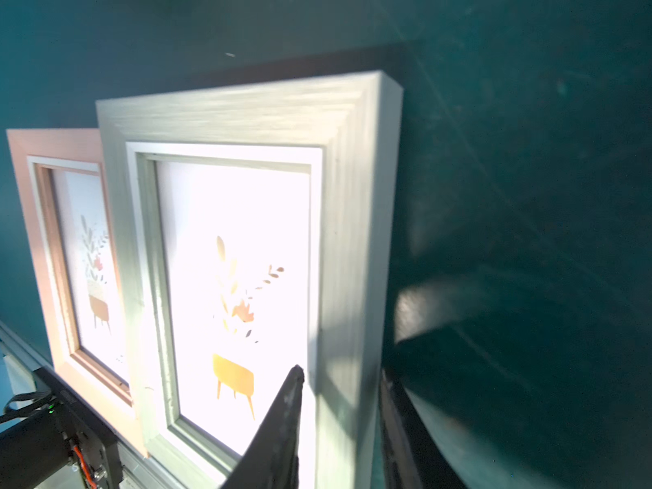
[request] dist the spot at (418, 113) to the spot at (273, 120) in m? Digits only.
[reply] 0.045
[request] Need depth of the spot at (127, 115) from the camera. Measure in m. Digits only.
[reply] 0.122
[request] Between the spot at (273, 120) and the spot at (591, 97), which is further from where the shot was taken?
[reply] spot at (273, 120)
[request] How far into the scene is the spot at (418, 113), counting from the camera in m? Digits only.
[reply] 0.079
